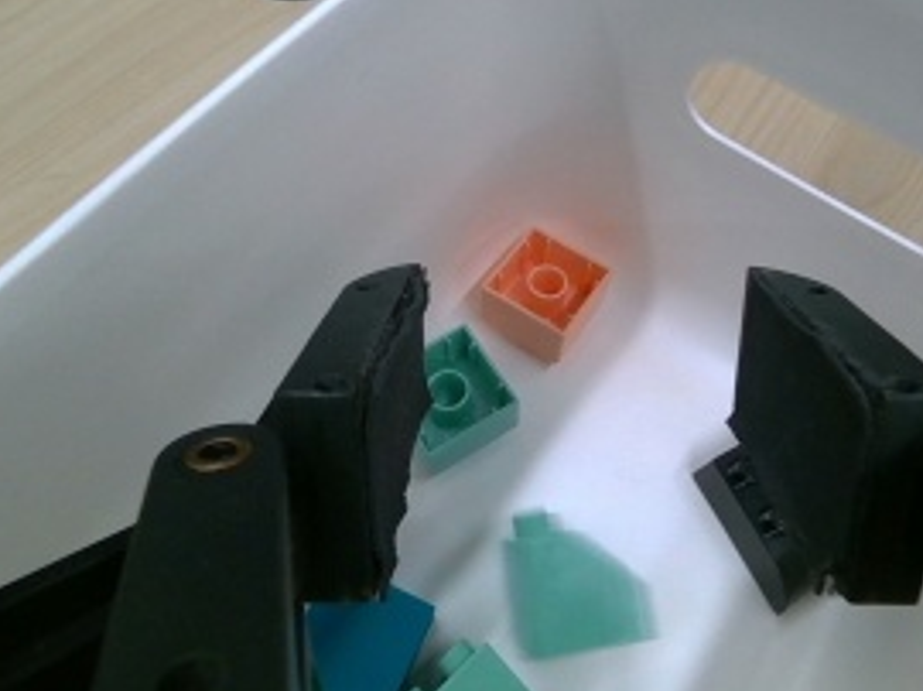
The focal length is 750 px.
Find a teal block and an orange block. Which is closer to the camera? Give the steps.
Teal block: pixel (576, 593), depth: about 22.1 cm
Orange block: pixel (545, 282), depth: about 24.6 cm
Compare the depths: 22.1 < 24.6
Closer: teal block
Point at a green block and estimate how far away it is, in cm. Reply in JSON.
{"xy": [476, 668], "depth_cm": 18.1}
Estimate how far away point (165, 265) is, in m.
0.124
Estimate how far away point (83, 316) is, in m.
0.114
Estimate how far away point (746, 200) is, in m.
0.209
